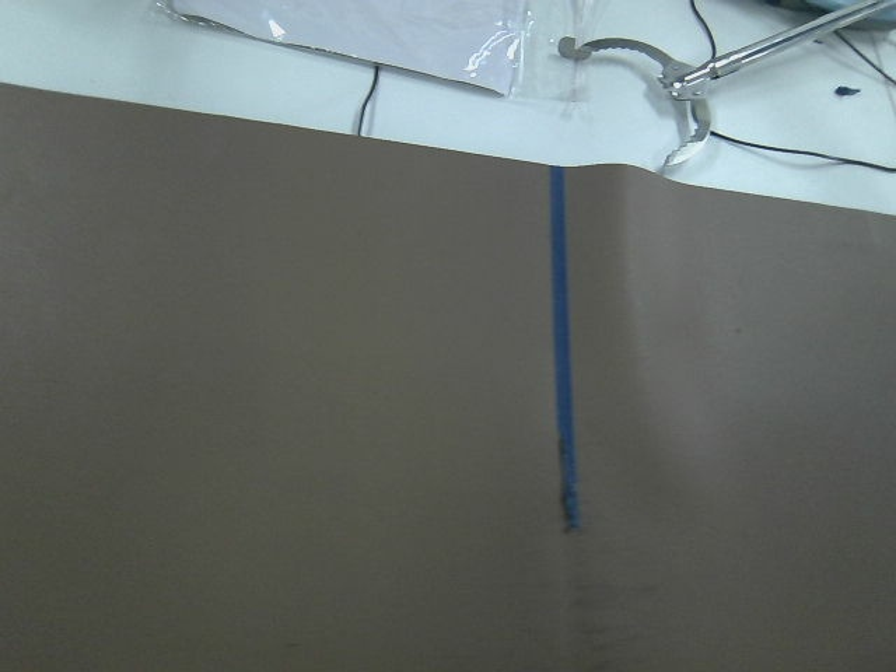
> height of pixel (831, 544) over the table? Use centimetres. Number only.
10.7
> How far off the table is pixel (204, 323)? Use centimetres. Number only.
10.4
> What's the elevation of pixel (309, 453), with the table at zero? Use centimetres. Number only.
10.5
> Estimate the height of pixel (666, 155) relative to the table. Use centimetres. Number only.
0.0
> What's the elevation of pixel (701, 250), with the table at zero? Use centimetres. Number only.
10.5
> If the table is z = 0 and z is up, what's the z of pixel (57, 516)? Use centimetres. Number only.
10.5
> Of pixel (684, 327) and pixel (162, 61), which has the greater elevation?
pixel (684, 327)
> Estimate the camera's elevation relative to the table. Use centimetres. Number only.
46.9
